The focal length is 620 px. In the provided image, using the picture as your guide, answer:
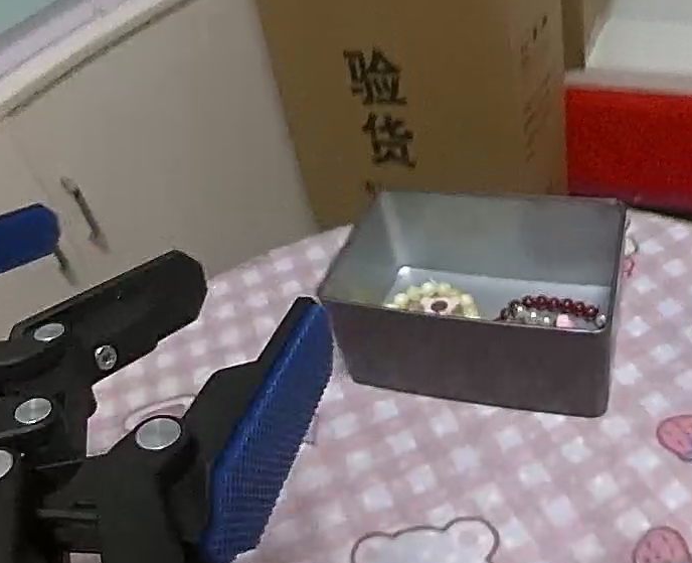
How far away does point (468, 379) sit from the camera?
0.312 metres

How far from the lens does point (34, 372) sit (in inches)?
4.30

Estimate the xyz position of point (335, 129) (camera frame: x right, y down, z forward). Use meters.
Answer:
(-0.023, -0.275, 1.123)

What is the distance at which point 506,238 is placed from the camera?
35.9cm

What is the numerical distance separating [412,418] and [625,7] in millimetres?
1429

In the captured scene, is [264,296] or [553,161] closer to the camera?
[264,296]

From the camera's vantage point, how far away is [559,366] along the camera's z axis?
0.279 meters

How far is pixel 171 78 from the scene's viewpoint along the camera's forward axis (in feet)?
3.044

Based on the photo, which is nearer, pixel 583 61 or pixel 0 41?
pixel 0 41

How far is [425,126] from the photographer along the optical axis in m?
1.010

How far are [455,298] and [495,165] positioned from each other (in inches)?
27.01

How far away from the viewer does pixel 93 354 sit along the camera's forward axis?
12.6 cm

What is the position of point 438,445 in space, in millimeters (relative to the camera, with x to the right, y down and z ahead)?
(44, 86, 315)

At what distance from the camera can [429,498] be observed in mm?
294

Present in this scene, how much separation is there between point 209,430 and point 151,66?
2.980 ft

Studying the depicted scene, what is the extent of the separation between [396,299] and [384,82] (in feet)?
2.260

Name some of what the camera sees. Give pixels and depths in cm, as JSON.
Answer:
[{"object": "tall cardboard box", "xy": [418, 45], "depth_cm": 90.3}]

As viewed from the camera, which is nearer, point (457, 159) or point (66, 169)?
point (66, 169)
